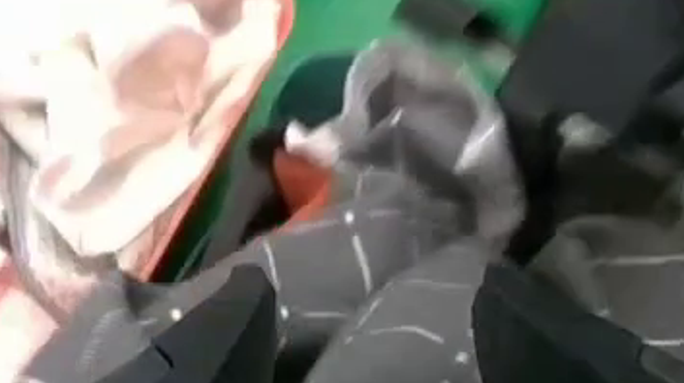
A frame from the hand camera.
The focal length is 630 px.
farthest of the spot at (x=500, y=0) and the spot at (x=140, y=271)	the spot at (x=500, y=0)
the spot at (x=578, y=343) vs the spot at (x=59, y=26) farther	the spot at (x=59, y=26)
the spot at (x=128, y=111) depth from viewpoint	27.8 cm
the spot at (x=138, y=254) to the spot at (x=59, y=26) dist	10.6 cm
